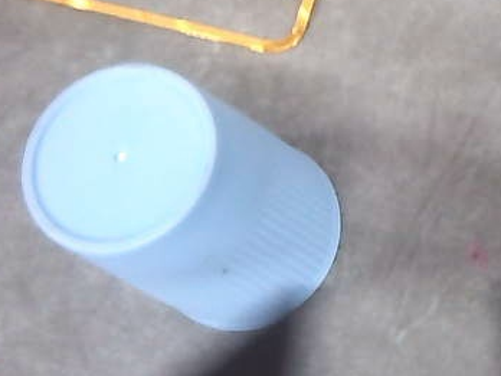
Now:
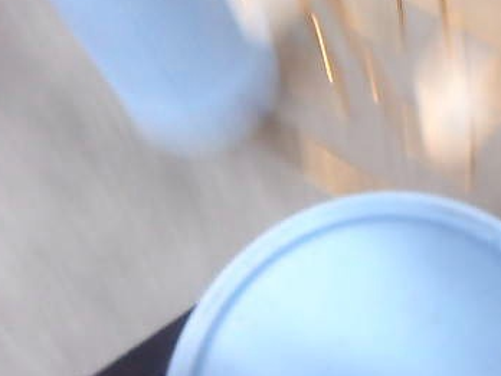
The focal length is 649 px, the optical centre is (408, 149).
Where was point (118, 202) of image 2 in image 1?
out of view
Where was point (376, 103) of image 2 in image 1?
out of view
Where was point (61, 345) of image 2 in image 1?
out of view
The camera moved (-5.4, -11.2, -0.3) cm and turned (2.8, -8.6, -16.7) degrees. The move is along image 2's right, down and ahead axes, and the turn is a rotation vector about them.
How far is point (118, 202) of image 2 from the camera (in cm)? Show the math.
In image 1: out of view, so can't triangulate
Depth by eye: about 36.9 cm
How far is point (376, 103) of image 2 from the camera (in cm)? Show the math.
In image 1: out of view, so can't triangulate
Depth by eye: about 37.3 cm
